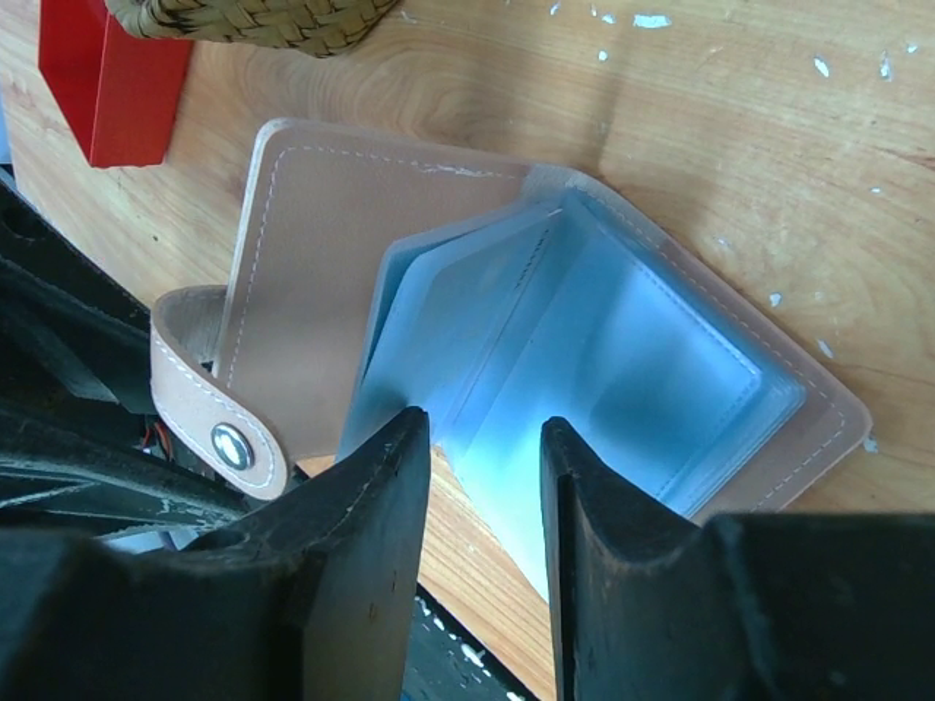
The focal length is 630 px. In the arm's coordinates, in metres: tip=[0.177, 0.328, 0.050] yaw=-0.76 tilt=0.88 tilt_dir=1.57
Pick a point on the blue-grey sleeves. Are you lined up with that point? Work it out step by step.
Blue-grey sleeves: pixel (596, 351)
Spot straight below the gripper: (526, 403)
Offset right in the picture ≈ 0.021 m
Offset up in the picture ≈ 0.019 m
Picture right, in the arm's axes = (cos(yaw), sin(yaw)) = (cos(-0.76), sin(-0.76)) = (0.725, -0.689)
Picture up, in the arm's axes = (-sin(yaw), cos(yaw)) = (0.689, 0.725)
Move = offset right × picture right + offset up × picture up = 0.021 × (0.725, -0.689) + 0.019 × (0.689, 0.725) = (0.028, -0.001) m
Target = tip + move = (0.177, 0.328) + (0.028, -0.001) = (0.205, 0.327) m
Length of the move = √(0.028² + (-0.001)²) = 0.028 m
Lined up (within 0.02 m)? 0.028 ≥ 0.02, so no
